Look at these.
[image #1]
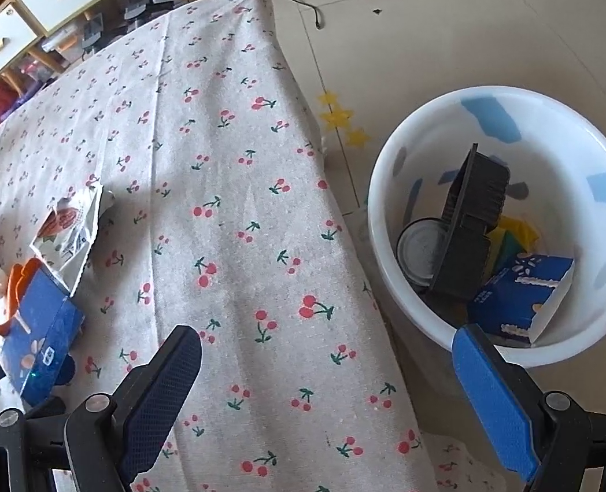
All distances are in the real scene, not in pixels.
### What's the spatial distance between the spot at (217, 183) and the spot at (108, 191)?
Around 8.5 cm.

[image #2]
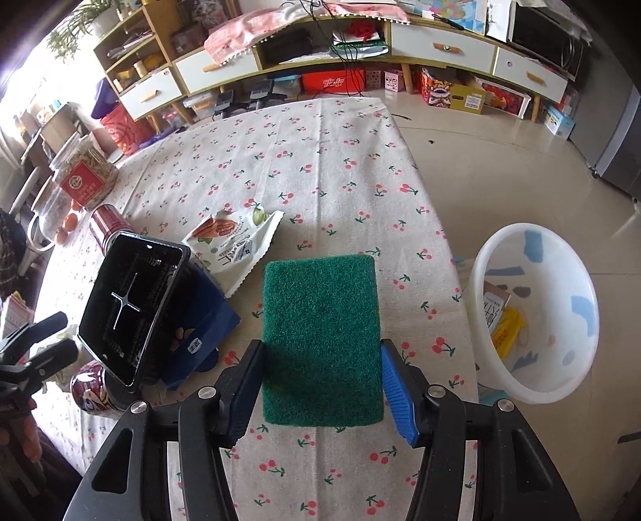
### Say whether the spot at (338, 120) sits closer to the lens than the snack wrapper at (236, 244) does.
nope

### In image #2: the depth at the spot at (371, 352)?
Estimated at 11.0 cm.

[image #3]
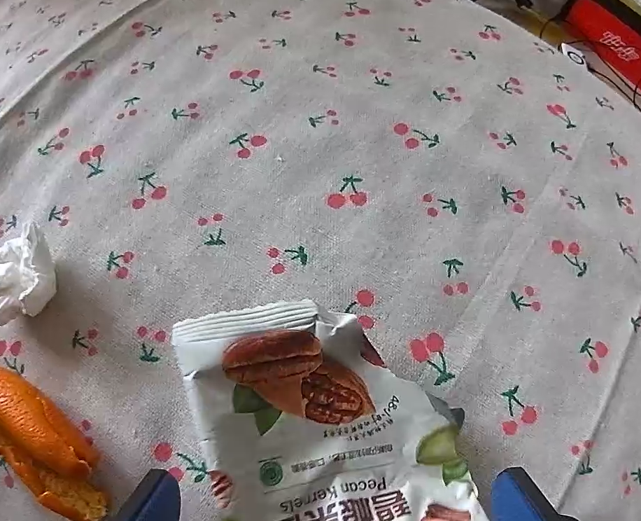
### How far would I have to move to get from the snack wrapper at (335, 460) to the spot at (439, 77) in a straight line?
17.4 cm

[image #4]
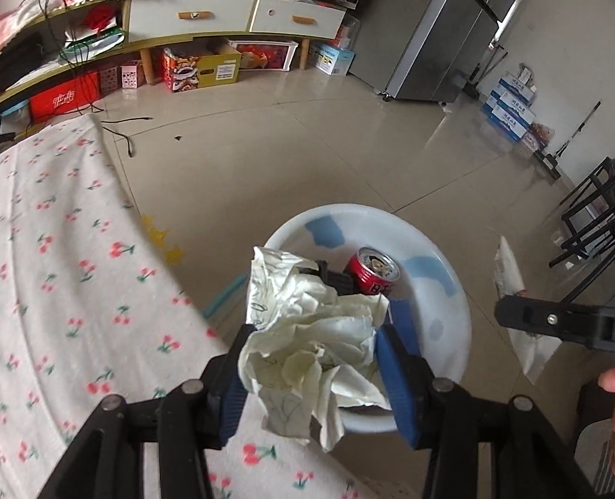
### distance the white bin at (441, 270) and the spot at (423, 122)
Just about 132.9 cm.

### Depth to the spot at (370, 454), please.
38.7 cm, roughly.

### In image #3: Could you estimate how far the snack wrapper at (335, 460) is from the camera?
It's roughly 11.5 cm from the lens.

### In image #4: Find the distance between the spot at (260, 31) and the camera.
89.2 cm or so.

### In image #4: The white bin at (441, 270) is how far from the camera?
Around 24.3 cm.

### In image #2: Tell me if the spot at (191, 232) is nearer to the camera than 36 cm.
yep

